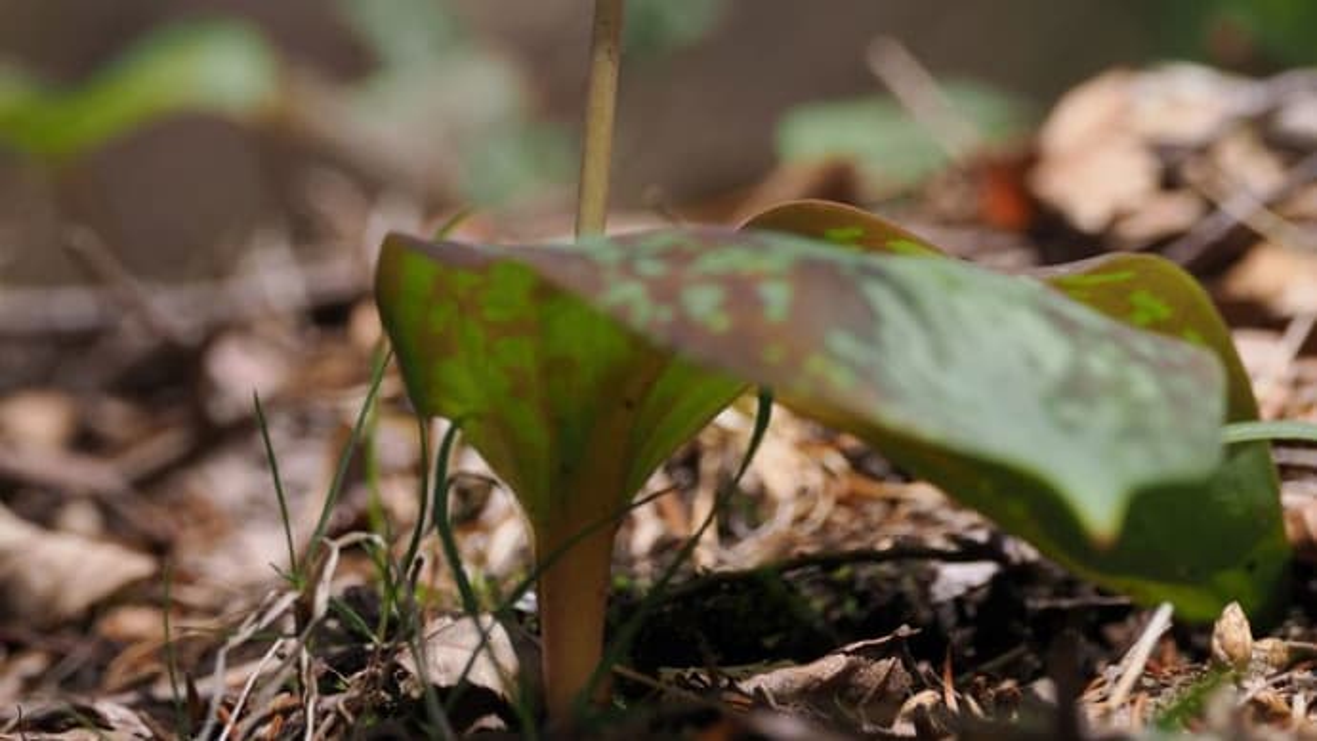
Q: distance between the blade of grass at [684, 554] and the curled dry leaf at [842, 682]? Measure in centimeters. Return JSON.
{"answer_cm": 3}

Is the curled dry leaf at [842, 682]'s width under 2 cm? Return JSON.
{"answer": true}

